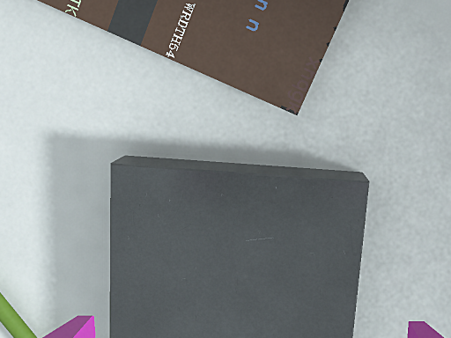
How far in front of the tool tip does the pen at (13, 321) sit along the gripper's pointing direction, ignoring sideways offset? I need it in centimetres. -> 9.6 cm
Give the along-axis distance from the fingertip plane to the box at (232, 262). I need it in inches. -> 3.3 in
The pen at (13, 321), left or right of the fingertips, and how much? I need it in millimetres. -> Left by 133 mm
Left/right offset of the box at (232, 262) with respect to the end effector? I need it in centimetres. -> Left by 1.5 cm
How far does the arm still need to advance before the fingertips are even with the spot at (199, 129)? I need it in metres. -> 0.106 m
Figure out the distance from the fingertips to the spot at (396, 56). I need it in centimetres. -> 14.7 cm
